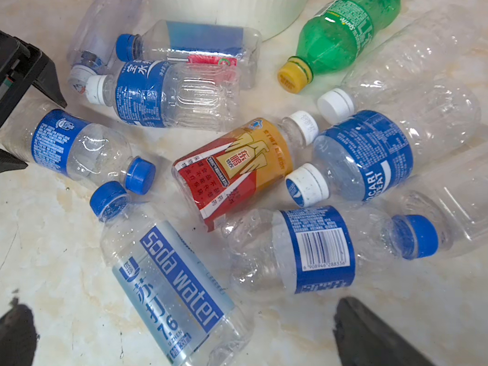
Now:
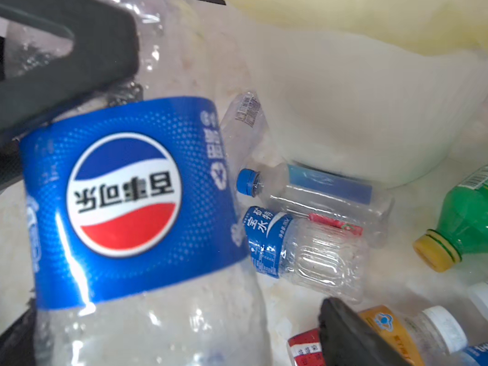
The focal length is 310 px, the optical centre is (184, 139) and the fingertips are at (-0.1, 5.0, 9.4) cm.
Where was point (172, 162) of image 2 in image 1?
out of view
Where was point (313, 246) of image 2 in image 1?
[192, 78]
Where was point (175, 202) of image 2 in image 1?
out of view
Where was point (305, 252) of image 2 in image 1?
[185, 84]
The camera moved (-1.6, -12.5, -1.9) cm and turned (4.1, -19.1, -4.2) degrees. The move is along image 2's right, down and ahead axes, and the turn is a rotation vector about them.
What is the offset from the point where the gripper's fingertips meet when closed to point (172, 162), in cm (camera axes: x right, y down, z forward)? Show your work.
In image 1: out of view, so can't triangulate
Depth ≈ 7.7 cm
Right of the camera = (x − centre x) × depth ÷ focal length = (172 − 184) × 7.7 ÷ 310 = -0.3 cm
Down from the camera = (y − centre y) × depth ÷ focal length = (162 − 139) × 7.7 ÷ 310 = 0.6 cm
From the fingertips = (right, down, depth) − fingertips = (-0.3, 0.6, 7.7) − (-0.1, 5.0, 9.4) = (-0.2, -4.4, -1.7) cm
Is that point where the fingertips would close? no
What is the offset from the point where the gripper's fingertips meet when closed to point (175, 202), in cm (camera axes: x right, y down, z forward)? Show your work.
In image 1: out of view, so can't triangulate
Depth ≈ 7.6 cm
Right of the camera = (x − centre x) × depth ÷ focal length = (175 − 184) × 7.6 ÷ 310 = -0.2 cm
Down from the camera = (y − centre y) × depth ÷ focal length = (202 − 139) × 7.6 ÷ 310 = 1.5 cm
From the fingertips = (right, down, depth) − fingertips = (-0.2, 1.5, 7.6) − (-0.1, 5.0, 9.4) = (-0.1, -3.5, -1.8) cm
Is that point where the fingertips would close? no
